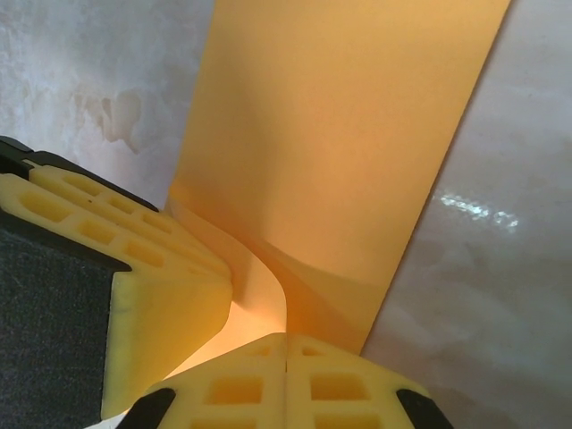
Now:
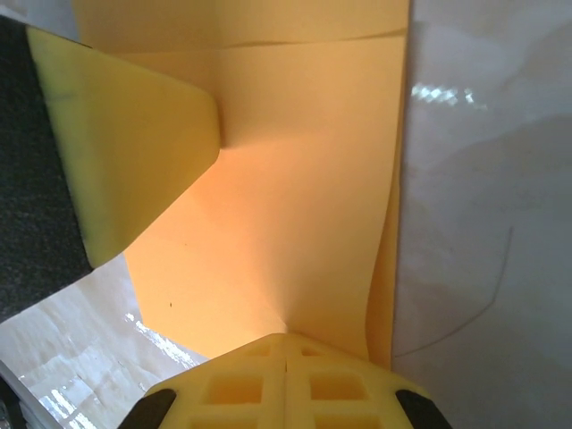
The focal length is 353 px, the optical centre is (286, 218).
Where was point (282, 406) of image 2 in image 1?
on the gripper
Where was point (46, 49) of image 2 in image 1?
moved
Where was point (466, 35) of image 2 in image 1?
[406, 311]
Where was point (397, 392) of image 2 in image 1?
on the gripper
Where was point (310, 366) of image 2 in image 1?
on the gripper
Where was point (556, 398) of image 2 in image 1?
out of view
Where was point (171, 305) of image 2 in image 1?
hidden
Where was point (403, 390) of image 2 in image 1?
on the gripper
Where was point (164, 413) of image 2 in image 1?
on the gripper
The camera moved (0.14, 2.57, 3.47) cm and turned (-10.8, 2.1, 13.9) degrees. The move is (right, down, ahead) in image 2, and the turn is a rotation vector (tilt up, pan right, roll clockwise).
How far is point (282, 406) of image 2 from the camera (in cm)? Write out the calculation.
Match in image 1: it moves with the camera, so can't triangulate
Depth ≈ 5.8 cm
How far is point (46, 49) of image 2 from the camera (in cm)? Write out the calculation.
Match in image 1: it moved, so can't triangulate
Depth ≈ 3.6 cm
